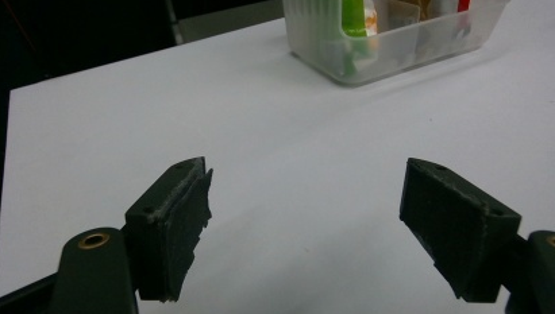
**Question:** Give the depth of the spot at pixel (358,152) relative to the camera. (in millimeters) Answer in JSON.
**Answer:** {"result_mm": 220}

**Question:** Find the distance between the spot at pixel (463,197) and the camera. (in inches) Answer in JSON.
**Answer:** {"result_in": 2.9}

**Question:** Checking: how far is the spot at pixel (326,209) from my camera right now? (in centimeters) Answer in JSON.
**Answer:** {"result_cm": 18.3}

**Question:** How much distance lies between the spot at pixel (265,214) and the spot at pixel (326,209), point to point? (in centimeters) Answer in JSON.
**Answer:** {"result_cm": 3.8}

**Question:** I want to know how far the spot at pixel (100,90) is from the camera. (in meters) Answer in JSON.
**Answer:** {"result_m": 0.324}

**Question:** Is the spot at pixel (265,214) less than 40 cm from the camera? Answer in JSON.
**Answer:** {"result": true}

